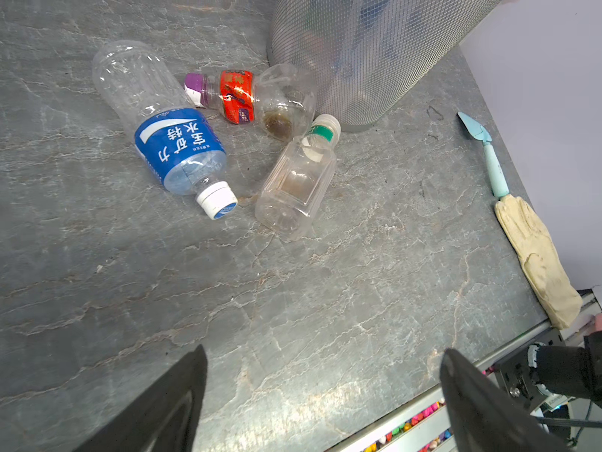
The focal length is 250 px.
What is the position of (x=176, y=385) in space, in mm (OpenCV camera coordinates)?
(-37, 45, 80)

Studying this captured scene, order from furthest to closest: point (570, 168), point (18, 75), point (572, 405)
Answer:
point (570, 168) > point (572, 405) > point (18, 75)

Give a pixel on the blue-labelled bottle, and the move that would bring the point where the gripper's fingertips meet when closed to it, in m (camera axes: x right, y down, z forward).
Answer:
(169,136), offset (-0.116, -0.120, 0.128)

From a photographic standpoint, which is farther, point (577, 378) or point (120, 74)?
point (577, 378)

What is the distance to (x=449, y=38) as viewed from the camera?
0.260m

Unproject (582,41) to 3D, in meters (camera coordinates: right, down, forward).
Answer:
(0.613, -0.374, 0.506)

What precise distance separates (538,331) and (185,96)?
62.6cm

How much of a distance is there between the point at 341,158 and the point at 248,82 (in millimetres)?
159

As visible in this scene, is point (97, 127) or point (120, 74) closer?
point (120, 74)

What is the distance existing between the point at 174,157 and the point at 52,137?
124 millimetres

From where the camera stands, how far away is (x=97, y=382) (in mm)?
206

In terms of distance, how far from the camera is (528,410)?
342mm

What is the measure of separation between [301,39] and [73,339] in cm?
35.3

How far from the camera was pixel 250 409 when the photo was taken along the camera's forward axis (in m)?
0.235

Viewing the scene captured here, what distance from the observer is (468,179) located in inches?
18.92

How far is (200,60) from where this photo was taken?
0.334 m

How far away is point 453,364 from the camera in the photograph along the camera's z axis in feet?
0.274

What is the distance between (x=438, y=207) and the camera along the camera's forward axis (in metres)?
0.417
